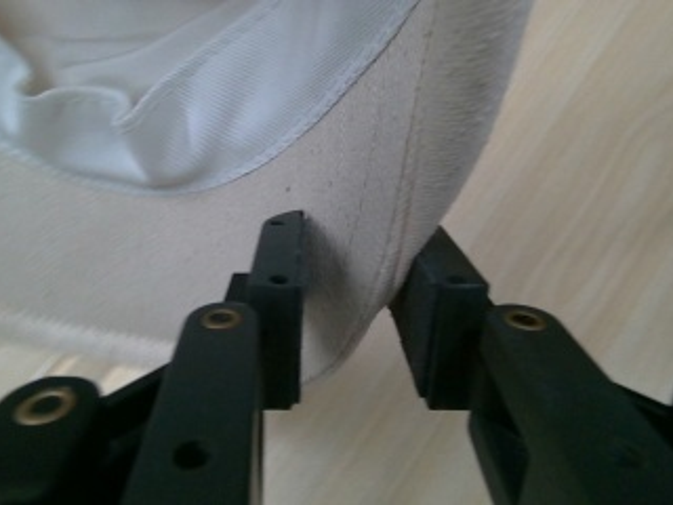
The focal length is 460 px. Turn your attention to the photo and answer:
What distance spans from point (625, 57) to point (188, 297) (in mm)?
264

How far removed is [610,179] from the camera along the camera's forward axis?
22.0cm

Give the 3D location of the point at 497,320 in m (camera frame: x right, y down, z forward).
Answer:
(0.026, 0.011, 0.075)

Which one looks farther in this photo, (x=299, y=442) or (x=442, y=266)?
(x=299, y=442)

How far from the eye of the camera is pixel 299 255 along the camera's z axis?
3.74 inches

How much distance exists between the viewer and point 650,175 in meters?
0.22

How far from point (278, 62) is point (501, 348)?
13.3cm

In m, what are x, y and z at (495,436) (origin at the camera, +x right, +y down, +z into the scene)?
(0.026, 0.030, 0.075)

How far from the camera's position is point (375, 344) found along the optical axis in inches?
8.00

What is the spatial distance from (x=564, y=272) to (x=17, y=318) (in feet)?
0.77

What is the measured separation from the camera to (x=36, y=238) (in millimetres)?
190

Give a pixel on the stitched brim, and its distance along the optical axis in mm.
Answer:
[190, 211], 189 mm

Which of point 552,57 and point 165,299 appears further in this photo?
point 552,57

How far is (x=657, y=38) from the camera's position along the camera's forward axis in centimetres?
25.9

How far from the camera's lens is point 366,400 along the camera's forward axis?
0.19m

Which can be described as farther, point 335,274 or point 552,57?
point 552,57

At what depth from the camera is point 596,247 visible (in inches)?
8.05
